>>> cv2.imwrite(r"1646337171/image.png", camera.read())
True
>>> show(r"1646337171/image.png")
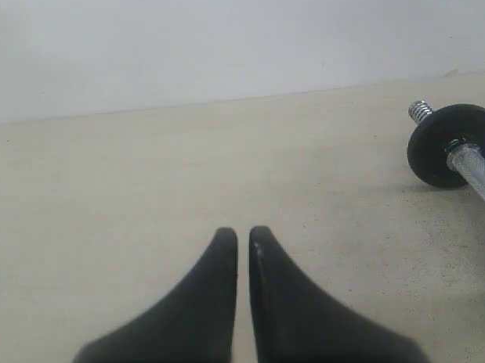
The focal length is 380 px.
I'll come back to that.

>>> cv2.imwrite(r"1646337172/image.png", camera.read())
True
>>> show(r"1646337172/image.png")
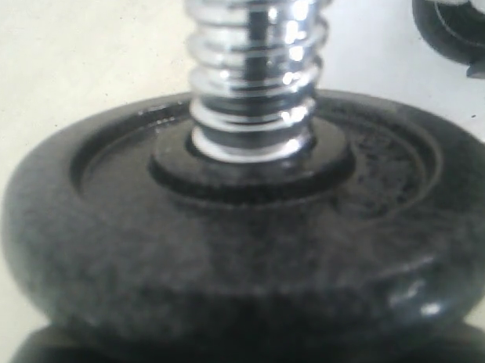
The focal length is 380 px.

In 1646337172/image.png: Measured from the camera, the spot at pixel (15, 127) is 35 centimetres away.
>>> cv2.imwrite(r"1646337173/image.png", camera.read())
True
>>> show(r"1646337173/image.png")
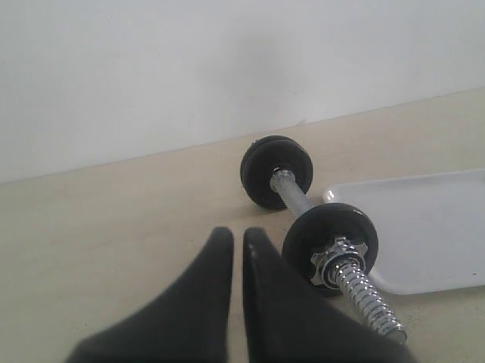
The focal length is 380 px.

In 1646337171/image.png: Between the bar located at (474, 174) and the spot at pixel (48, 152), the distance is 55 centimetres.
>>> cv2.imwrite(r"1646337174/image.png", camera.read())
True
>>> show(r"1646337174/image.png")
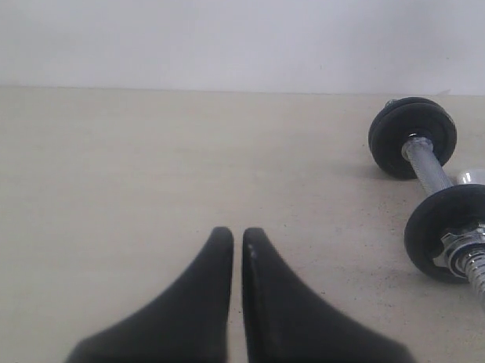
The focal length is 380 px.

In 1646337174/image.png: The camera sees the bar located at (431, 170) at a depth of 38 centimetres.
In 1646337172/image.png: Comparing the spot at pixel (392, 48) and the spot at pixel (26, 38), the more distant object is the spot at pixel (26, 38).
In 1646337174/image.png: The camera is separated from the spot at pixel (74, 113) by 61 centimetres.
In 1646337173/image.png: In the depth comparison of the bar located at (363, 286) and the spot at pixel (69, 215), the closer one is the bar located at (363, 286).
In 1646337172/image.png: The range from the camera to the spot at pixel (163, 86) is 34 centimetres.
